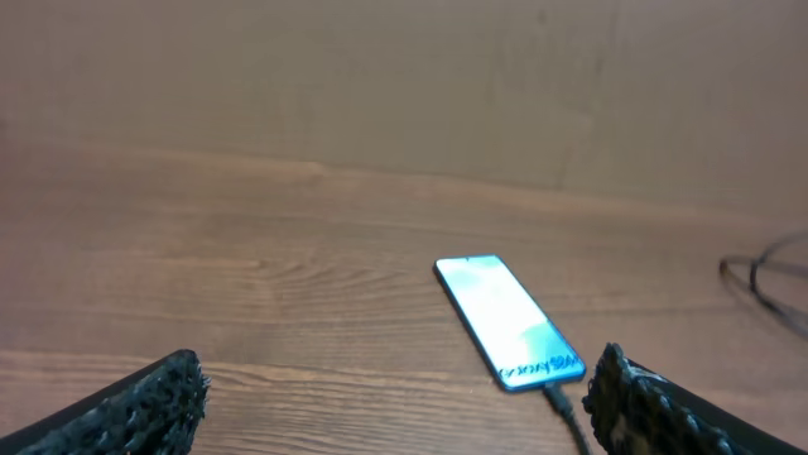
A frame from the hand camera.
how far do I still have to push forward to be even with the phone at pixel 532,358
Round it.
About 17 cm.
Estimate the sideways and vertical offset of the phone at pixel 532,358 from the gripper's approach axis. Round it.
Right by 10 cm, down by 16 cm.
